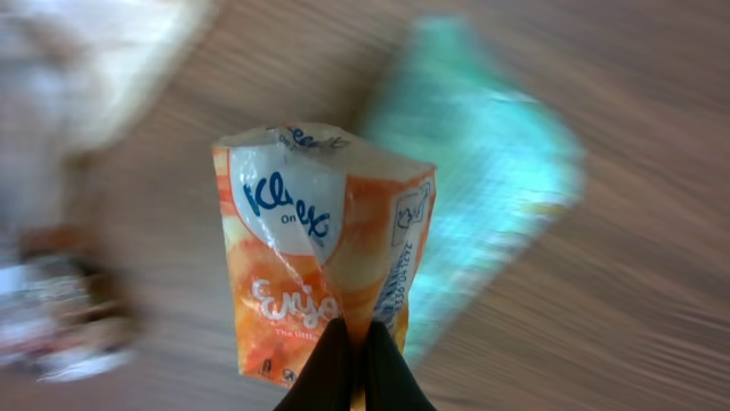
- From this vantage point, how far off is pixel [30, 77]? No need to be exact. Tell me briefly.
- Around 155 mm.
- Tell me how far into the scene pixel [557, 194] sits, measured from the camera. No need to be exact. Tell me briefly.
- Roughly 159 mm.
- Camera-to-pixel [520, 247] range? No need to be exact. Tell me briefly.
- It's 166 mm away.
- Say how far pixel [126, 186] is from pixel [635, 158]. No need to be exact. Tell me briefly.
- About 223 mm.
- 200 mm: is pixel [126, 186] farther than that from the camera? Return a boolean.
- False
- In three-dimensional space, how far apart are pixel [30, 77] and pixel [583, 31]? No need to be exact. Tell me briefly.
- I'd say 227 mm.
